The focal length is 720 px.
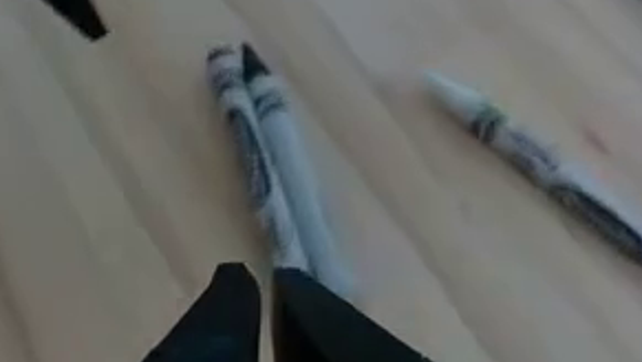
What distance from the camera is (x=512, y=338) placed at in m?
0.178

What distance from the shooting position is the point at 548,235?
0.194 m

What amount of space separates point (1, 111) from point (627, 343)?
166 millimetres

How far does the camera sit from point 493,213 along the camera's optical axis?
0.637 feet

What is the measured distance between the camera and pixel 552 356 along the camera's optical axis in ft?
0.582

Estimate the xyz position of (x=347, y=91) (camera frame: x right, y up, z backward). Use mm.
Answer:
(6, 25, -206)

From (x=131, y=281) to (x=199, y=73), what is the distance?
0.212 ft

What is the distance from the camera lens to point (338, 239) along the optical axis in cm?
18.2

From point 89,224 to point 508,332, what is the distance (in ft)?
0.338

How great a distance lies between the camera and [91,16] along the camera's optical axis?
12.7cm

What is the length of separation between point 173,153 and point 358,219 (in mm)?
51

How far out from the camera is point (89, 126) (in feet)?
0.607

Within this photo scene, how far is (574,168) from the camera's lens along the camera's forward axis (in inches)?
7.86

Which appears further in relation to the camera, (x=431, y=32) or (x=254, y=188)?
(x=431, y=32)

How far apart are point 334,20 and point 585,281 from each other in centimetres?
9.9

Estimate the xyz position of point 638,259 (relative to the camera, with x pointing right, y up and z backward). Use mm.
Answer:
(77, -19, -194)

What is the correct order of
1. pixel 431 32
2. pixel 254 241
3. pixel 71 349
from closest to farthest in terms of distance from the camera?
pixel 71 349 → pixel 254 241 → pixel 431 32

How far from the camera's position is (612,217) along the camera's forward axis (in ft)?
0.638

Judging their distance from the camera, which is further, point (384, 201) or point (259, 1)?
point (259, 1)

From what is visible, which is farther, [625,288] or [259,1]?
[259,1]

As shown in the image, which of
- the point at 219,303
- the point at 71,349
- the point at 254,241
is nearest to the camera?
the point at 219,303

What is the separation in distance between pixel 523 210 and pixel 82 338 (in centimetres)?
11.5

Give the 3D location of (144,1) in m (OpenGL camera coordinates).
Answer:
(-0.053, 0.054, -0.211)
